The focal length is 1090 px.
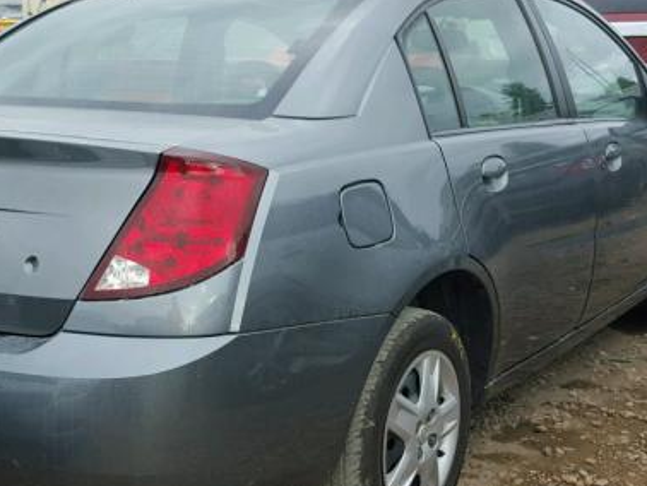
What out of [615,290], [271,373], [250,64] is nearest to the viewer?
[271,373]

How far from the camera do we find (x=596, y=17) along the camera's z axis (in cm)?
441

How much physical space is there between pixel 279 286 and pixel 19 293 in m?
0.55

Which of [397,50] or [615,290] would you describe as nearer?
[397,50]

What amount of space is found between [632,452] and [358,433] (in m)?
1.47

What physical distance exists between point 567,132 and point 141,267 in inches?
74.2

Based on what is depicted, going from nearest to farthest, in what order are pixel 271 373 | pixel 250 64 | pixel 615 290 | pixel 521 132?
pixel 271 373
pixel 250 64
pixel 521 132
pixel 615 290

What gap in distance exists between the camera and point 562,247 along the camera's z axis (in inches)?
138

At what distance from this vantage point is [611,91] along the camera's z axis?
4.20 metres

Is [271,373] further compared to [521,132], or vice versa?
[521,132]

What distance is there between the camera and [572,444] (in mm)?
3738

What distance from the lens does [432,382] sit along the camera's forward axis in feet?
9.44

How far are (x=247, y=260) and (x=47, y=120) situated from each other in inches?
26.9

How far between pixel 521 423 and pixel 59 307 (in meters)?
2.17

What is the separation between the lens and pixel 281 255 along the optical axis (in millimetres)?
2316

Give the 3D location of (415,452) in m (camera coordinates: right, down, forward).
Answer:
(0.24, 0.55, 2.85)

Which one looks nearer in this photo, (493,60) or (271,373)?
(271,373)

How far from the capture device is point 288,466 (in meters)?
2.44

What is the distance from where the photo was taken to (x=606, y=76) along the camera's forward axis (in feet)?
13.9

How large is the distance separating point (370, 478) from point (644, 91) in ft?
8.12

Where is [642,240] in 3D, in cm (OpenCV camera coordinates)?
(120, -1, 420)

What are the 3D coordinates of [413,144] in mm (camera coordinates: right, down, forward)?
(229, -253, 2828)

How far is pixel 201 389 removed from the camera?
2191 millimetres
